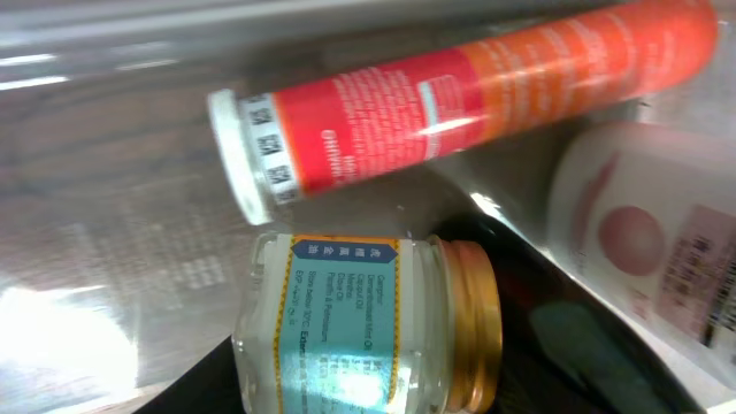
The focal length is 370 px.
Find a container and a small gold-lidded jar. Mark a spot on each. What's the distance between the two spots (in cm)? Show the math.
Container: at (315, 136), depth ~ 9.2 cm
Small gold-lidded jar: at (366, 337), depth ~ 6.4 cm
Gap across the image ~ 4.2 cm
Depth gap = 9.2 - 6.4 = 2.8 cm
Distance = sqrt(gap across the image**2 + depth gap**2) = sqrt(4.2**2 + 2.8**2) = 5.0 cm
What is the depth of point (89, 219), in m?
0.114
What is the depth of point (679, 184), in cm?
9.9
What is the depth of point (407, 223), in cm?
14.1
